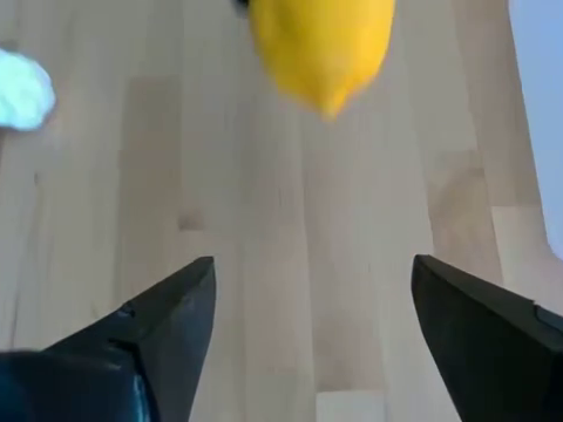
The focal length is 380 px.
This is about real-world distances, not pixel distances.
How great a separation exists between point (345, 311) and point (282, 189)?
0.328ft

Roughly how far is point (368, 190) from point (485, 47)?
166 millimetres

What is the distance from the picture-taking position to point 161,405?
6.8 centimetres

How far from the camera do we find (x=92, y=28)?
324mm

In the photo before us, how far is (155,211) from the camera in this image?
285mm

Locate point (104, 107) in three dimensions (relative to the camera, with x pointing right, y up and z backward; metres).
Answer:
(-0.142, 0.084, -0.305)

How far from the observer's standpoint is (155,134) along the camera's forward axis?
0.985ft

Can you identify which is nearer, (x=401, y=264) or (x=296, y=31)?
(x=296, y=31)

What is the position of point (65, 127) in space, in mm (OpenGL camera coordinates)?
(-172, 67, -301)

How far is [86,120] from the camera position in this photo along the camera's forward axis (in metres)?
0.302

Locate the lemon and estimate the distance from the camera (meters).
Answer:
(321, 41), 0.121 meters

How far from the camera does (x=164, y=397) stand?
70 millimetres

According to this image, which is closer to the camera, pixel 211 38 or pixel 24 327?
pixel 24 327

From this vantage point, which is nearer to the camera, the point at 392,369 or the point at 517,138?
the point at 392,369

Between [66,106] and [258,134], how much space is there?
158mm

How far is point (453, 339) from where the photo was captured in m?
0.086

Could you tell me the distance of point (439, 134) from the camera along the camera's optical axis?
30.3 centimetres

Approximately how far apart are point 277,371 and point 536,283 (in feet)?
0.642
